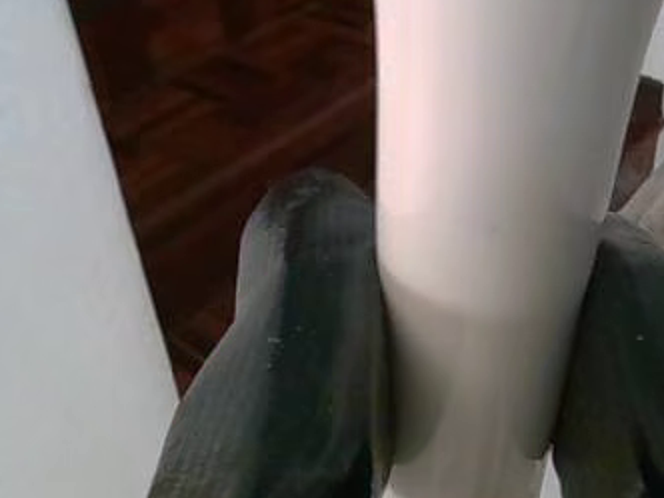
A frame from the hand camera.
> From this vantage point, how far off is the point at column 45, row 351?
47.8 centimetres.
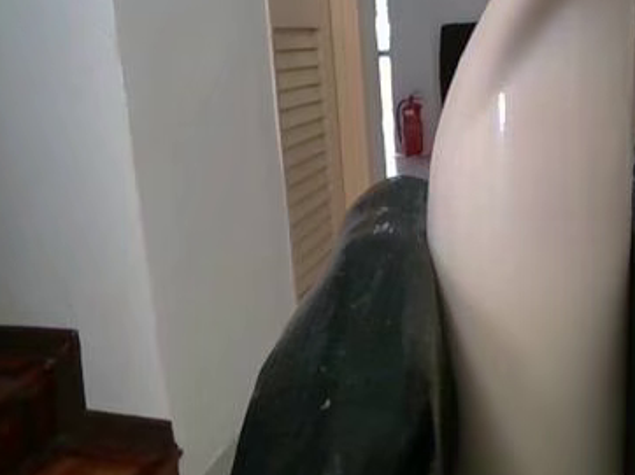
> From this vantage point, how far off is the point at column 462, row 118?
6.7 centimetres.
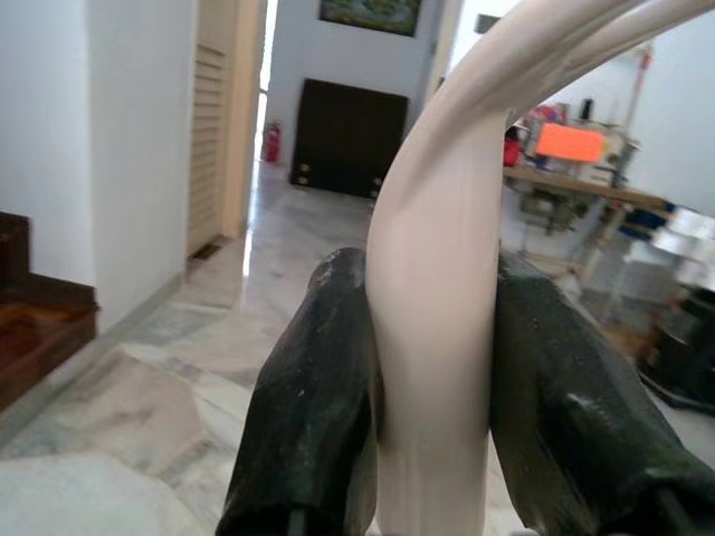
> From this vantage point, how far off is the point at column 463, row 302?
6.8 centimetres.
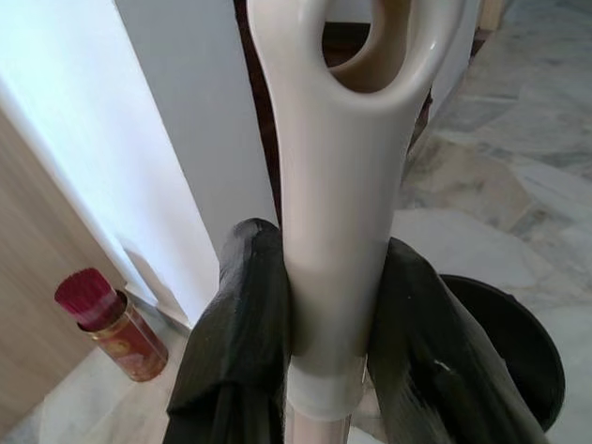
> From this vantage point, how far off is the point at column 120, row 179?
58.8 centimetres.
